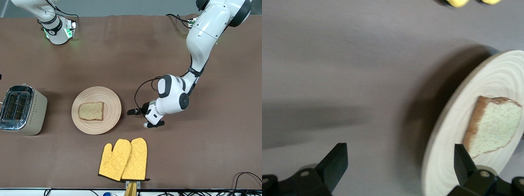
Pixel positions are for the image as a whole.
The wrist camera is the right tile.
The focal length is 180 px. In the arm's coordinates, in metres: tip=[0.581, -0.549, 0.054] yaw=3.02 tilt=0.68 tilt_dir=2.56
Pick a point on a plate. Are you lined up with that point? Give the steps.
Plate: at (504, 74)
Spot straight below the gripper: (373, 126)
Error right in the picture: about 0.227 m
Error up in the picture: about 0.022 m
Picture right, in the arm's axes = (cos(yaw), sin(yaw)) = (cos(3.02), sin(3.02)) = (-0.993, 0.121)
Picture up, in the arm's axes = (-sin(yaw), cos(yaw)) = (-0.121, -0.993)
Move = error right * picture right + error up * picture up = 0.227 * (-0.993, 0.121) + 0.022 * (-0.121, -0.993) = (-0.228, 0.006) m
New position = tip + move = (0.581, -0.549) + (-0.228, 0.006) = (0.353, -0.543) m
Distance to move = sqrt((-0.228)^2 + 0.006^2) = 0.228 m
Lined up (within 0.02 m)? 0.228 >= 0.02, so no
